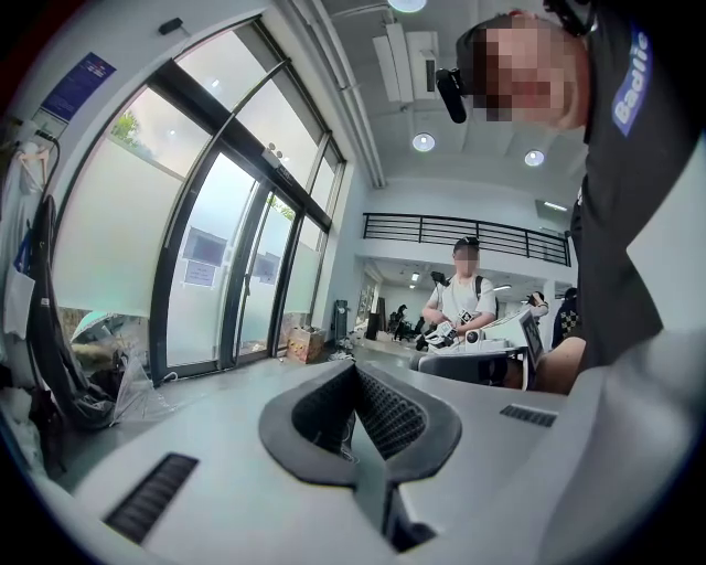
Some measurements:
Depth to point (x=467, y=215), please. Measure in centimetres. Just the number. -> 369
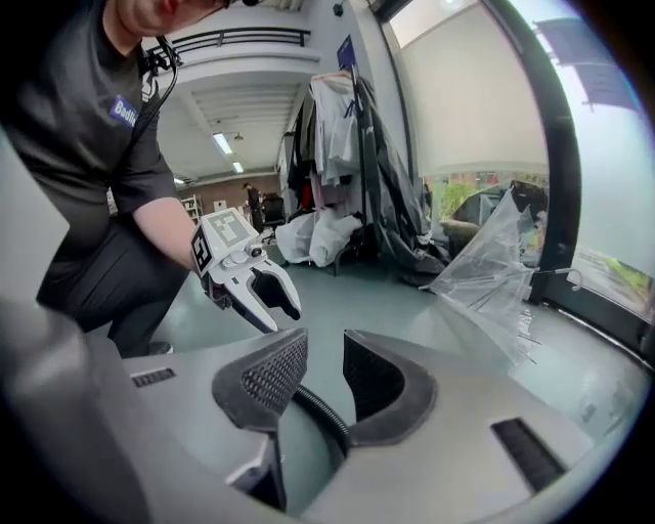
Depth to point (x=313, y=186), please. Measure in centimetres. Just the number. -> 129
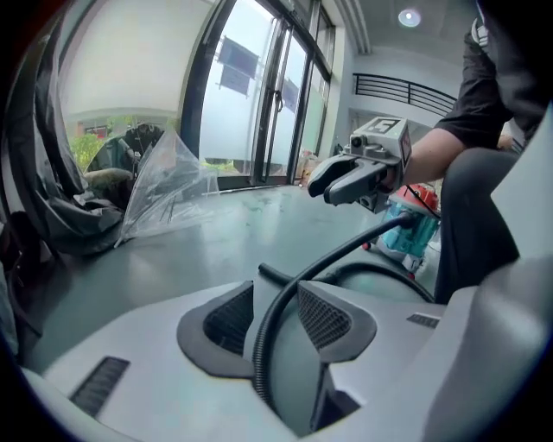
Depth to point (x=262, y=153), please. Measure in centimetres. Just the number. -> 141
